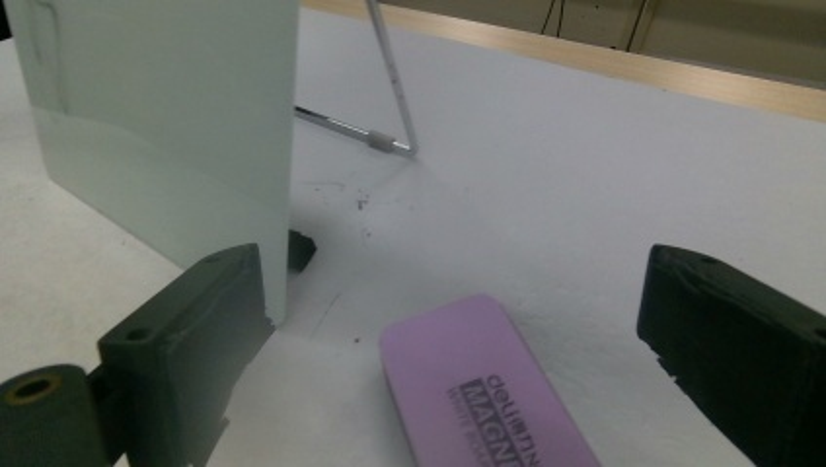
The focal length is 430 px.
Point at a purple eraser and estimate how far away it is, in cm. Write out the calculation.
Position in the image: (486, 417)
Opposite edges: (406, 426), (543, 377)
Size in pixels = √((543 - 406)² + (426 - 377)²) = 145 px
True size ≈ 4.9 cm
Distance = focal length × true size / size in pixels = 430 × 4.9 / 145 = 14.5 cm
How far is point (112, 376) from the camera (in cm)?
6.1
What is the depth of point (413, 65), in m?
0.366
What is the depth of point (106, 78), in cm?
19.8
